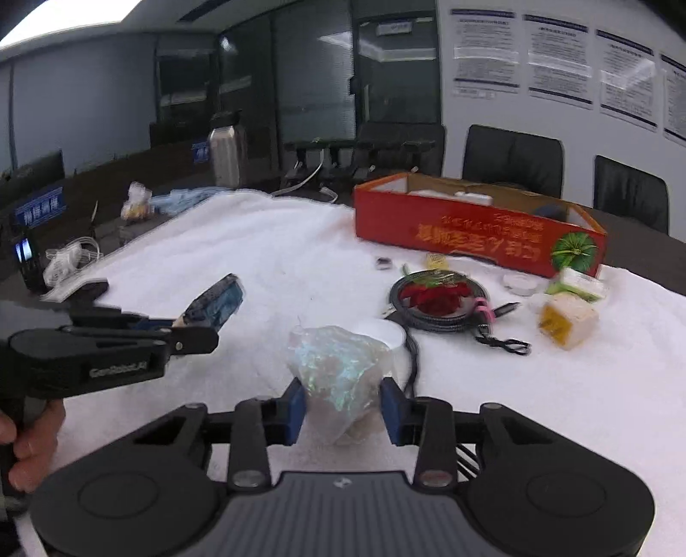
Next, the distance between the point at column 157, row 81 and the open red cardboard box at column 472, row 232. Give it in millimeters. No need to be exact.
4394

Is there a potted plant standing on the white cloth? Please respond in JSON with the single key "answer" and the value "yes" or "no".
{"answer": "no"}

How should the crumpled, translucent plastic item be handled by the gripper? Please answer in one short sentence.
It should be held with a gentle grip so that the thin plastic is neither torn nor dropped.

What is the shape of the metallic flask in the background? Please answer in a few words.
Tall and cylindrical.

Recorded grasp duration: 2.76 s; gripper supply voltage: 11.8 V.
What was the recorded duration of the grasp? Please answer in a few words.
2.76 s

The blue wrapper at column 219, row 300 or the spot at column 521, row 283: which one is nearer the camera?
blue wrapper

